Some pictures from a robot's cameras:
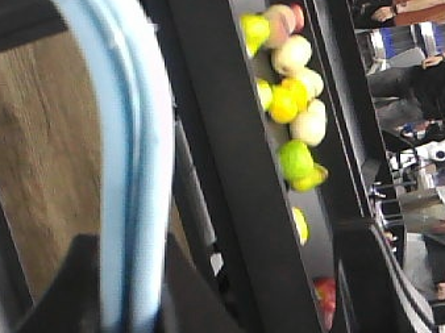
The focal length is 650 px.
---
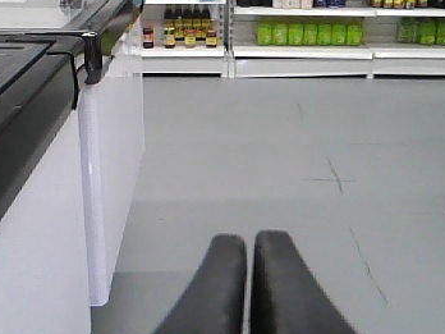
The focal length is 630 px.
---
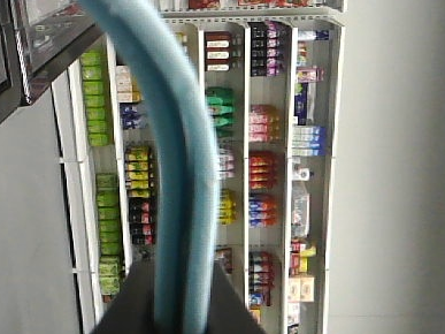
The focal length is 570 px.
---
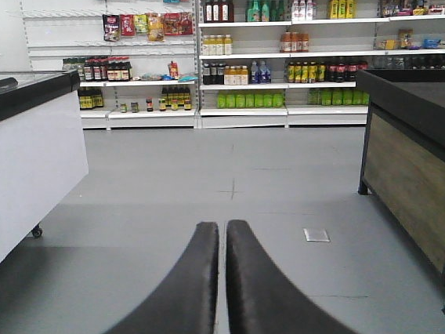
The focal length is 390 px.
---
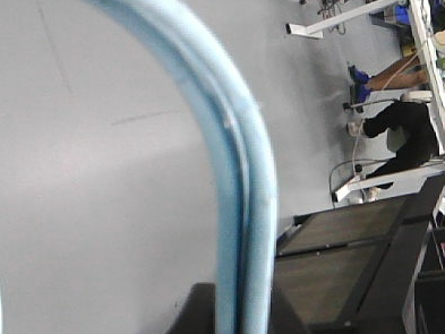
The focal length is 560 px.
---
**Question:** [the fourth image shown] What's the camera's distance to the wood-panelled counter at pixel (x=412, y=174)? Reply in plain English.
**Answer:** The camera is 1682mm from the wood-panelled counter at pixel (x=412, y=174).

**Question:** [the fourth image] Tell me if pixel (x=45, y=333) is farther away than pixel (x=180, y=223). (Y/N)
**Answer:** N

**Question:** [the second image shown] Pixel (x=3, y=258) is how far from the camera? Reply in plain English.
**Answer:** Approximately 637mm.

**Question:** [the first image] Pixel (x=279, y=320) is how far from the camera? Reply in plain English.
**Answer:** 1197mm or so.

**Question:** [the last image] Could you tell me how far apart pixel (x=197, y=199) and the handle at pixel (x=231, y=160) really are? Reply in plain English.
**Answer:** I'd say 1932mm.

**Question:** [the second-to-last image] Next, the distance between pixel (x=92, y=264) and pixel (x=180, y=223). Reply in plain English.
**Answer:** Straight line: 509mm.

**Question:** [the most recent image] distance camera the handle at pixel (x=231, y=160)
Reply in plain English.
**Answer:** 89mm or so.

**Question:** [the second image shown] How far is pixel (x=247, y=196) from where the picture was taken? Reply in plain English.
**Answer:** 2384mm, roughly.

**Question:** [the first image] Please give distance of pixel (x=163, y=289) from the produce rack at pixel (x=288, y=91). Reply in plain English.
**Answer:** Best guess: 1349mm.

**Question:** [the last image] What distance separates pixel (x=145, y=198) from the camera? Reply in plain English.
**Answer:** The depth is 1750mm.

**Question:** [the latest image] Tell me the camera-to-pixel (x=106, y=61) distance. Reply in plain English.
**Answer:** Roughly 1747mm from the viewpoint.

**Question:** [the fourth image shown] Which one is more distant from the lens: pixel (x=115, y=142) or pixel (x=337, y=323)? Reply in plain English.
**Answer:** Farther: pixel (x=115, y=142)

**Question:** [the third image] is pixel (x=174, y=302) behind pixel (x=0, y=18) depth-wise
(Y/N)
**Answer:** N

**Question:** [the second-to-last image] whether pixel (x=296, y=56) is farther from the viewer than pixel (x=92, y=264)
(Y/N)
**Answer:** Y

